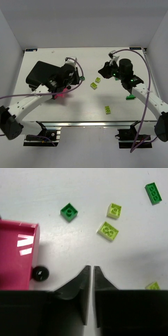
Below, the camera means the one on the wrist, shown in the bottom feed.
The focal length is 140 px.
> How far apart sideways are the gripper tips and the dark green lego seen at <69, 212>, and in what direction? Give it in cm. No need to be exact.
left 7cm
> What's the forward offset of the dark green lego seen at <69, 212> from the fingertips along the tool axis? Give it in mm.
224mm
